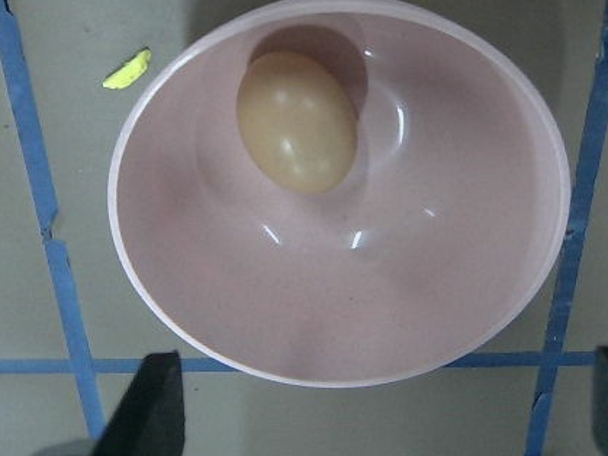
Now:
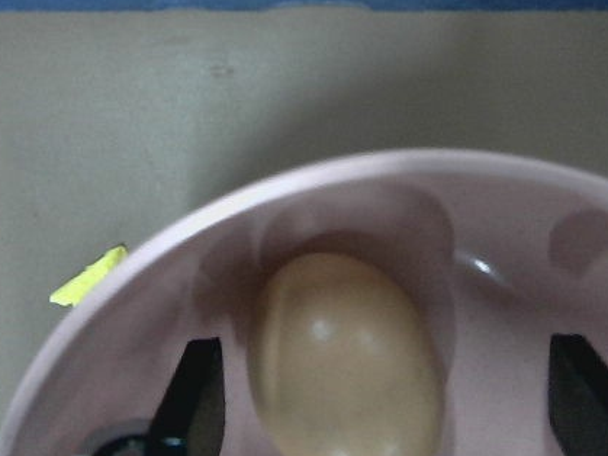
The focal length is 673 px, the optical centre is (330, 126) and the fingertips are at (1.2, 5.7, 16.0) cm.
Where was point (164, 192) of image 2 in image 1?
[173, 13]
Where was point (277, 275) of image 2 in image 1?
[253, 66]
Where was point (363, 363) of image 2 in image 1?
[305, 114]
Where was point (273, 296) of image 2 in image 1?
[251, 79]
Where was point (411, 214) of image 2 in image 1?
[335, 25]
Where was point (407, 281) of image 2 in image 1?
[332, 65]
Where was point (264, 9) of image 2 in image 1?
out of view
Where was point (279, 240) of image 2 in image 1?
[254, 46]
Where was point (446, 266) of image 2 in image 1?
[357, 56]
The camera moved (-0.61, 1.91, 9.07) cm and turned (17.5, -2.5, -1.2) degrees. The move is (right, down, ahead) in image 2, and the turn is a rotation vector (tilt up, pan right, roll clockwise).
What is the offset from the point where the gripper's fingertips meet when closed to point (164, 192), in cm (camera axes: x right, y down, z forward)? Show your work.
In image 1: (173, 13)
Lens distortion: small
Corrected for the turn = (173, 13) rotated by (-17.5, 2.5, 1.2) degrees = (205, 217)
Parallax in x = 205 − 164 = 41 px
Pixels from centre = 205 − 330 = -125 px
Depth = (focal length × move right − pixels from centre × move ahead) ÷ parallax = (673 × (-0.61) − (-125) × 9.07) ÷ 41 = (-410.53 − (-1133.75)) ÷ 41 = 723.22 ÷ 41 = 17.6 cm
Right of the camera = (x − centre x) × depth ÷ focal length = (164 − 330) × 17.6 ÷ 673 = -4.3 cm
Down from the camera = (y − centre y) × depth ÷ focal length = (192 − 126) × 17.6 ÷ 673 = 1.7 cm
Offset = (right, down, depth) − fingertips = (-4.3, 1.7, 17.6) − (1.2, 5.7, 16.0) = (-5.5, -4.0, 1.6) cm
Would the fingertips close on that exact spot? no
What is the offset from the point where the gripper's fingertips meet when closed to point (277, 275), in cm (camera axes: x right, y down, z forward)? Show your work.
In image 1: (253, 66)
Lens distortion: small
Corrected for the turn = (253, 66) rotated by (-17.5, 2.5, 1.2) degrees = (281, 273)
Parallax in x = 281 − 277 = 4 px, too small to triangulate
Depth ≈ 16.0 cm
Right of the camera = (x − centre x) × depth ÷ focal length = (277 − 330) × 16.0 ÷ 673 = -1.3 cm
Down from the camera = (y − centre y) × depth ÷ focal length = (275 − 126) × 16.0 ÷ 673 = 3.5 cm
Offset = (right, down, depth) − fingertips = (-1.3, 3.5, 16.0) − (1.2, 5.7, 16.0) = (-2.5, -2.2, 0.0) cm
Would the fingertips close on that exact spot? no
